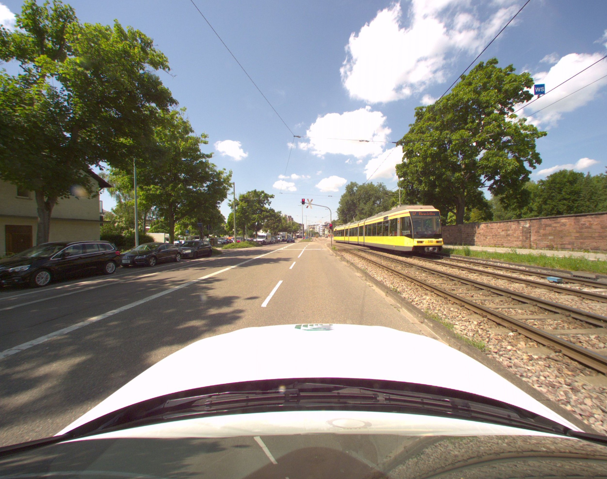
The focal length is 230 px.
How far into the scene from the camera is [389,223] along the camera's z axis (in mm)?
17933

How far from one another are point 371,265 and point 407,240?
452cm

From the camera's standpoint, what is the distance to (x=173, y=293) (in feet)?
21.2

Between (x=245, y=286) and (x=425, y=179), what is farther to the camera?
(x=425, y=179)

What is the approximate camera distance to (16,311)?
5.57 metres

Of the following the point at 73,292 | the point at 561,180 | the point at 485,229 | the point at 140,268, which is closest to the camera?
the point at 73,292

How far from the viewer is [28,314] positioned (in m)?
5.23

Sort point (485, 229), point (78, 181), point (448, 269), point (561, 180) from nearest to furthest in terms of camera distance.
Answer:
point (448, 269) < point (78, 181) < point (485, 229) < point (561, 180)

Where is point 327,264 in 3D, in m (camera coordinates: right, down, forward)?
(1.32, 1.35, 13.01)

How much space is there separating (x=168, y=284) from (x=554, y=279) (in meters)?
12.1

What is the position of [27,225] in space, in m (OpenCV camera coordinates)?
(-19.14, -0.99, 16.90)

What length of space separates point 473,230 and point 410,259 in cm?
1145

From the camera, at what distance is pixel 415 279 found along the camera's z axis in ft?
26.7

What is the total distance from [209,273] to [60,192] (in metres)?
8.70

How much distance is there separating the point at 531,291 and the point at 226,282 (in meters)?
8.84

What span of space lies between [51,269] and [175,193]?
1131 centimetres

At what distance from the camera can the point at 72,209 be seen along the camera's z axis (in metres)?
19.5

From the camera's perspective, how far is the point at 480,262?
11.6 meters

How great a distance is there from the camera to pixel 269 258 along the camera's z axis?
16.6m

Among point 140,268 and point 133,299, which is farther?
point 140,268

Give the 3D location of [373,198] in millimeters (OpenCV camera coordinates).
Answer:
(20669, -11852, 68165)

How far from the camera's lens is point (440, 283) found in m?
7.46

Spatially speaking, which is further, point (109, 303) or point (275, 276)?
point (275, 276)
